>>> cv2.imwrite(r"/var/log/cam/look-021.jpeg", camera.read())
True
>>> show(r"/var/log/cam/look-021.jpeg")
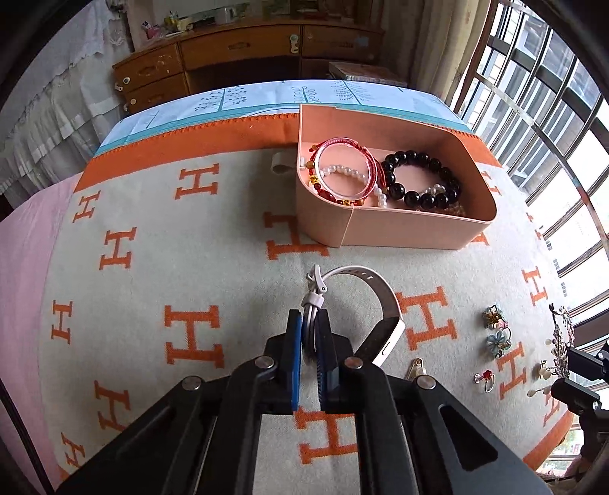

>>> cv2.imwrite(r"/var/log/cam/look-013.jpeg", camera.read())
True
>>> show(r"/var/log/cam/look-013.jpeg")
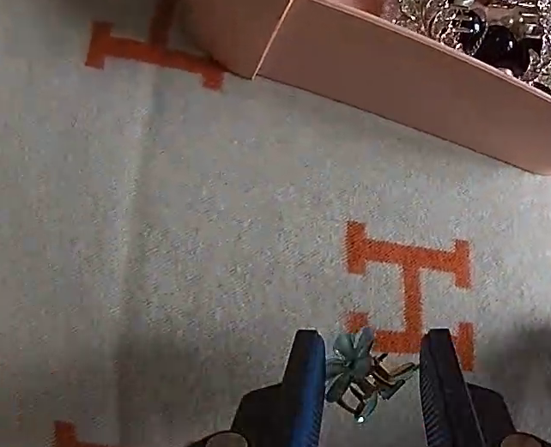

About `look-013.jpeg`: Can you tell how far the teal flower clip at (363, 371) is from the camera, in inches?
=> 4.8 inches or so.
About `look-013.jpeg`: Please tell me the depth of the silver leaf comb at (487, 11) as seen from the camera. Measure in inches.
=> Looks like 7.0 inches.
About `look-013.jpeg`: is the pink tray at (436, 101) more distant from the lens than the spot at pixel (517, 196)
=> No
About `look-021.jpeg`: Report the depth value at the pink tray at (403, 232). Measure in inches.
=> I'd say 6.3 inches.
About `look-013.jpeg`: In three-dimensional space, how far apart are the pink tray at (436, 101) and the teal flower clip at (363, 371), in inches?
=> roughly 3.4 inches
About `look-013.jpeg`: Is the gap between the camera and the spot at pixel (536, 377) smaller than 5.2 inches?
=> No
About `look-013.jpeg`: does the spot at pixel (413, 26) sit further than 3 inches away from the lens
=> Yes
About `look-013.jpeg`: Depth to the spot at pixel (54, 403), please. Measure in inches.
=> It's 5.2 inches away.
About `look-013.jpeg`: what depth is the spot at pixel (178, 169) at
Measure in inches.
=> Close to 6.1 inches.
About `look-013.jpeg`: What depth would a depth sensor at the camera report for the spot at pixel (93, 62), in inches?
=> Approximately 6.1 inches.
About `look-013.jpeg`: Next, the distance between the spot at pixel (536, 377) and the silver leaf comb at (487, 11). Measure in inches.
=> 5.5 inches or so.
